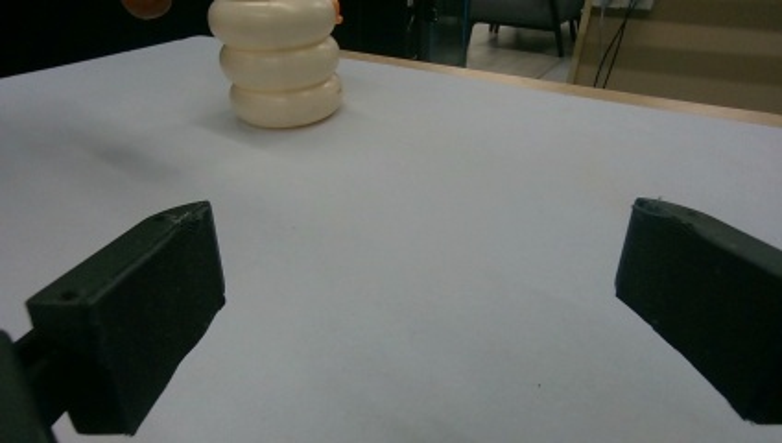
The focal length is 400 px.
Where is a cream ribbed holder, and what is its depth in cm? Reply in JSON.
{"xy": [281, 50], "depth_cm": 31.4}
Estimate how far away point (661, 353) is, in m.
0.160
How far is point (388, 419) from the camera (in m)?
0.143
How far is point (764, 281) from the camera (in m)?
0.062
